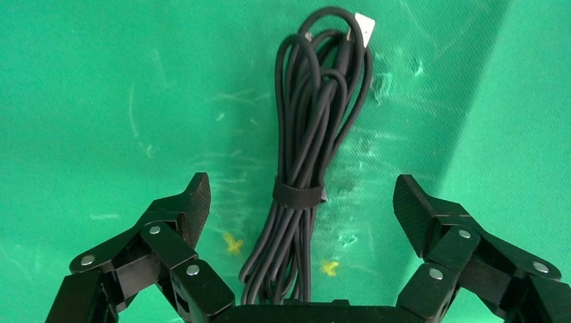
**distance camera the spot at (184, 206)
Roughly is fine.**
12 cm from the camera.

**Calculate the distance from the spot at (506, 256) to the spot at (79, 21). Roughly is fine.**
Around 23 cm, point to point.

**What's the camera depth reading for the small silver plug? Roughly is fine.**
About 15 cm.

